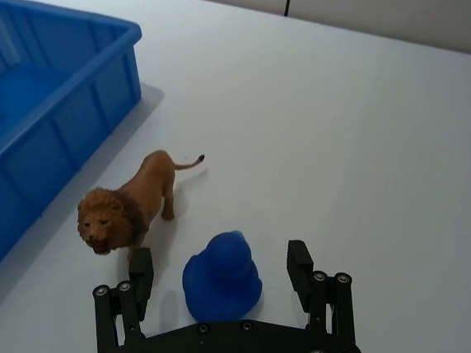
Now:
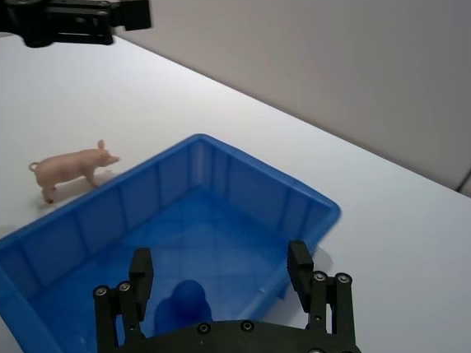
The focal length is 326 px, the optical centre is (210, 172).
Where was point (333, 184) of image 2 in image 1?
[167, 32]
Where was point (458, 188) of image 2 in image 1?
[285, 13]
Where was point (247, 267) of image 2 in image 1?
hidden
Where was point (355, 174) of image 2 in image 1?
[189, 19]
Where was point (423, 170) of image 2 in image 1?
[254, 2]
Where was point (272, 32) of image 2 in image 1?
out of view
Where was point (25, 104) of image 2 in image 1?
out of view
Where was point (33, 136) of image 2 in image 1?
out of view
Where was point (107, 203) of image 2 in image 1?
out of view
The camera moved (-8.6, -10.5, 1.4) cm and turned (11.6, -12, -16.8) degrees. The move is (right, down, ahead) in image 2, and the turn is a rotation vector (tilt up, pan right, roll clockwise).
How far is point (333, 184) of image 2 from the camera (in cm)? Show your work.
In image 1: (167, 32)
Lens distortion: small
Corrected for the turn = (167, 32) rotated by (-11.6, 12, 16.8) degrees = (266, 107)
Shift in y = 107 − 184 = -77 px
Pixels from centre = 107 − 172 = -65 px
Depth = (focal length × move down − pixels from centre × move ahead) ÷ shift = (326 × (-10.5) − (-65) × 1.4) ÷ (-77) = (-3423 − (-91)) ÷ (-77) = -3332 ÷ (-77) = 43.3 cm
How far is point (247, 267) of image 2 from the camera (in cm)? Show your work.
In image 1: hidden, so can't triangulate
Depth by eye ≈ 31.7 cm
